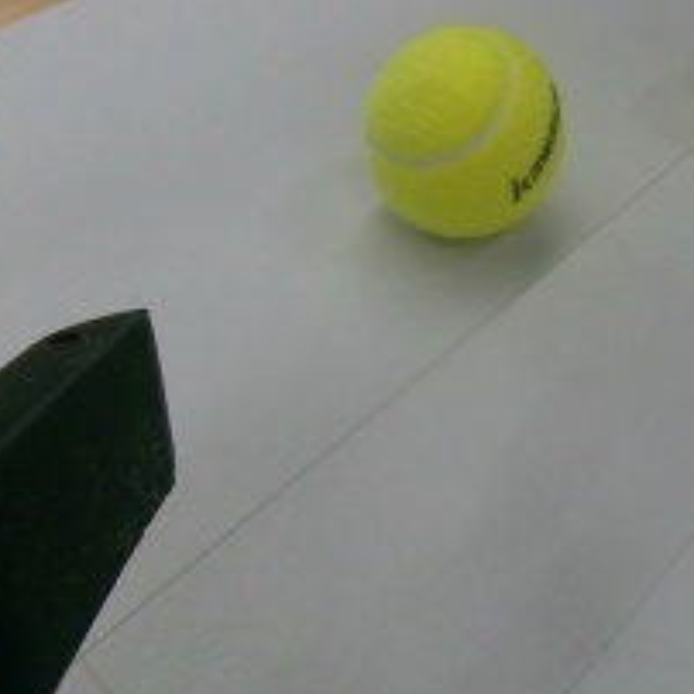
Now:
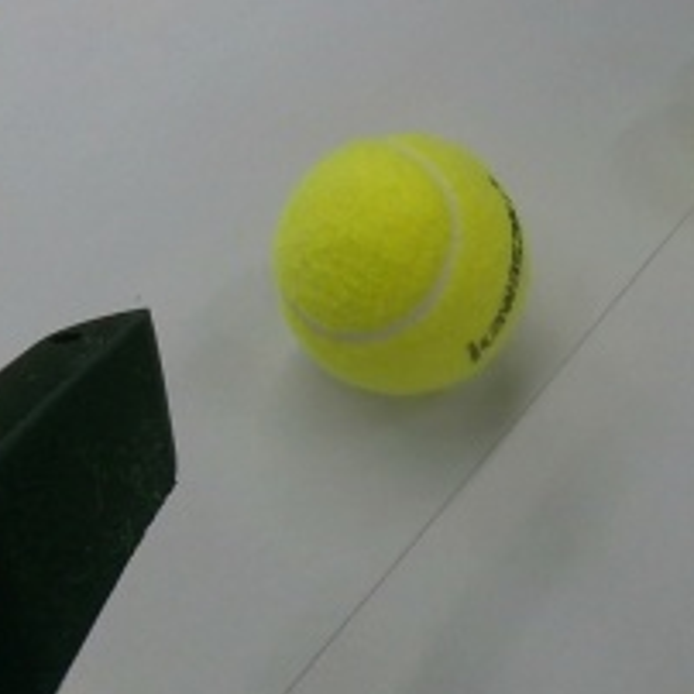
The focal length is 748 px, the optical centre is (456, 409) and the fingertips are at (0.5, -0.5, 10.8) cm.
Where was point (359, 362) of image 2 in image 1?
[427, 185]
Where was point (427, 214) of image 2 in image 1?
[491, 67]
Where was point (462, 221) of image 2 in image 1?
[516, 77]
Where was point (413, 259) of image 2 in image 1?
[477, 97]
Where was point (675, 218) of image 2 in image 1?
[686, 147]
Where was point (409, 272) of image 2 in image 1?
[472, 107]
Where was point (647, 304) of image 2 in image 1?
[660, 201]
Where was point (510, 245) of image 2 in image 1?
[550, 108]
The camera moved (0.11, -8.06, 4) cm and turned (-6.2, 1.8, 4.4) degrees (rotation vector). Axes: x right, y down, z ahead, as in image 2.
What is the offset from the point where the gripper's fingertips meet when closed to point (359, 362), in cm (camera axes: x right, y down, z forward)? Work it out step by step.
Same point in image 1: (427, 185)
Lens distortion: small
Corrected for the turn = (427, 185) rotated by (6.2, -1.8, -4.4) degrees = (381, 97)
Shift in y = 97 - 362 = -265 px
Pixels from centre = 97 - 409 = -312 px
Depth = (focal length * move down - pixels from centre * move ahead) / shift = (748 * (-8.06) - (-312) * 4) / (-265) = (-6028.88 - (-1248)) / (-265) = -4780.88 / (-265) = 18.0 cm
Right of the camera = (x - centre x) * depth / focal length = (359 - 456) * 18.0 / 748 = -2.3 cm
Down from the camera = (y - centre y) * depth / focal length = (362 - 409) * 18.0 / 748 = -1.1 cm
From the fingertips = (right, down, depth) - fingertips = (-2.3, -1.1, 18.0) - (0.5, -0.5, 10.8) = (-2.8, -0.6, 7.2) cm
Between the fingers? no
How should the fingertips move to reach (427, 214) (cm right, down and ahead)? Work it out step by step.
Same point in image 1: (491, 67)
Lens distortion: small
Corrected for the turn = (491, 67) rotated by (6.2, -1.8, -4.4) degrees = (438, -37)
Shift in y = -37 - 214 = -251 px
Pixels from centre = -37 - 409 = -446 px
Depth = (focal length * move down - pixels from centre * move ahead) / shift = (748 * (-8.06) - (-446) * 4) / (-251) = (-6028.88 - (-1784)) / (-251) = -4244.88 / (-251) = 16.9 cm
Right of the camera = (x - centre x) * depth / focal length = (427 - 456) * 16.9 / 748 = -0.7 cm
Down from the camera = (y - centre y) * depth / focal length = (214 - 409) * 16.9 / 748 = -4.4 cm
From the fingertips = (right, down, depth) - fingertips = (-0.7, -4.4, 16.9) - (0.5, -0.5, 10.8) = (-1.2, -3.9, 6.1) cm
Between the fingers? no
